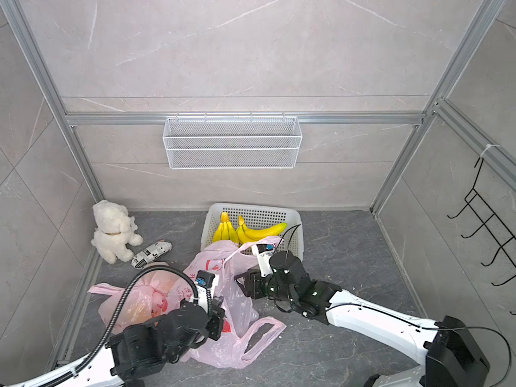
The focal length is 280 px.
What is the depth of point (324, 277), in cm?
102.0
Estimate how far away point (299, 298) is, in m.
0.622
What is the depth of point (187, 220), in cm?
119.5
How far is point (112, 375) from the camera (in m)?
0.452
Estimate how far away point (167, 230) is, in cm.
116.3
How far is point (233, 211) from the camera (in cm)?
111.6
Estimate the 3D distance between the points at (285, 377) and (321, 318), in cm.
32.0
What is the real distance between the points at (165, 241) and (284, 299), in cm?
57.3
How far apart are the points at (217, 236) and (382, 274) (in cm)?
61.9
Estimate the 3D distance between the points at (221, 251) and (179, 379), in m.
0.387
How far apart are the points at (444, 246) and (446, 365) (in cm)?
63.7
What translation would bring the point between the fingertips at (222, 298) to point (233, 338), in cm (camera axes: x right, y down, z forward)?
2.6, 11.0, 3.1
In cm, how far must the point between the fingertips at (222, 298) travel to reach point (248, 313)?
13.0
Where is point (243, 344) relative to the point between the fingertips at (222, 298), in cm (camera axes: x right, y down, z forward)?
5.3, 12.1, 2.0
